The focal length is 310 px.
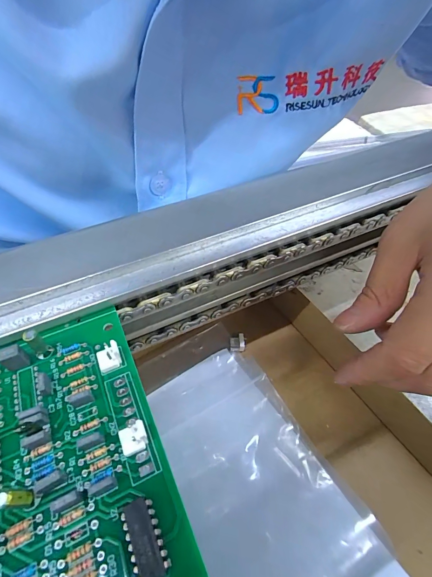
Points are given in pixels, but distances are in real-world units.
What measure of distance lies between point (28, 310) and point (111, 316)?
0.107 ft

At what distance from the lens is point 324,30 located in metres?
0.150

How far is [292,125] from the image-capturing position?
0.552 ft

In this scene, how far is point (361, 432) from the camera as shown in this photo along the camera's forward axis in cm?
19.4

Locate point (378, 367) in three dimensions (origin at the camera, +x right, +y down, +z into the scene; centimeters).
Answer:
(7.1, 3.5, 13.5)

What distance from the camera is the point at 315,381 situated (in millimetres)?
214

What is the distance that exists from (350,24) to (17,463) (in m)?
0.228

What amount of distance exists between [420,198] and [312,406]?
0.138 meters

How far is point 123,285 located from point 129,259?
0.037 feet

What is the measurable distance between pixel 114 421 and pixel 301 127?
170 mm

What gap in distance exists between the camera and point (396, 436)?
0.630 ft

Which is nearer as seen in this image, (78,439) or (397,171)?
(78,439)

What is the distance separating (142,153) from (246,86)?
65 millimetres

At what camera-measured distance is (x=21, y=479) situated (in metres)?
0.095

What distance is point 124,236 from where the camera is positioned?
0.144m

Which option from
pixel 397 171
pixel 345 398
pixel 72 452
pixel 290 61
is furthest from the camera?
pixel 345 398

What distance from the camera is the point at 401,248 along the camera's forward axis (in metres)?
0.145

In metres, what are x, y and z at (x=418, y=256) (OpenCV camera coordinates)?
(0.093, -0.015, 0.140)

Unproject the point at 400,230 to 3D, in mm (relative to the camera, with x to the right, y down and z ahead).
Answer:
(88, -28, 147)

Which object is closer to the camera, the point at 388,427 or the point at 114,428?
the point at 114,428

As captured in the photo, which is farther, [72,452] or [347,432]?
[347,432]

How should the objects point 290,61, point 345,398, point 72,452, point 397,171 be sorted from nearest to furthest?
point 72,452 < point 290,61 < point 397,171 < point 345,398

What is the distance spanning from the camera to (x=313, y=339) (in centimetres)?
23.4
